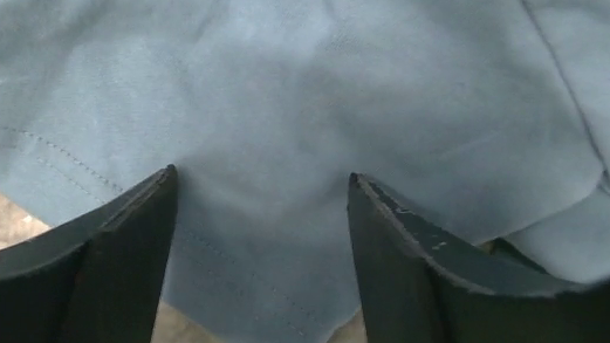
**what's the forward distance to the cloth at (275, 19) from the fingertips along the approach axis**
Looks like 2.8 centimetres.

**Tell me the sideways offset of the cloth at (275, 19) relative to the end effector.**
Approximately 0.4 centimetres to the right.

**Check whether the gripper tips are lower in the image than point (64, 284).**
No.

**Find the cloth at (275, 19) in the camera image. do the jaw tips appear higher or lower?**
The jaw tips are lower in the camera image.

